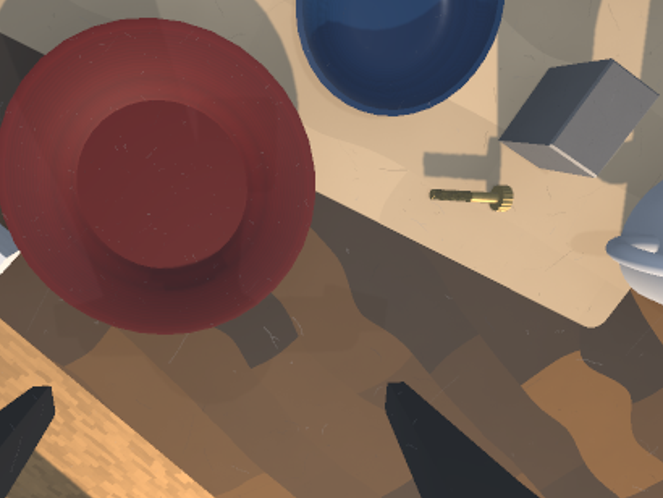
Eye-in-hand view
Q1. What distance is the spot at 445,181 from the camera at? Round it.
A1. 10 inches.

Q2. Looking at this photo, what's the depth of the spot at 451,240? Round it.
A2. 11 inches.

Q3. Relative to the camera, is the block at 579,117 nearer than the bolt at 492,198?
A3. Yes.

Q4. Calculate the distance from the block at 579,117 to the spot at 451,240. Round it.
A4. 3 inches.

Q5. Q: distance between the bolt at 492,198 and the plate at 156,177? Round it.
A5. 7 inches.

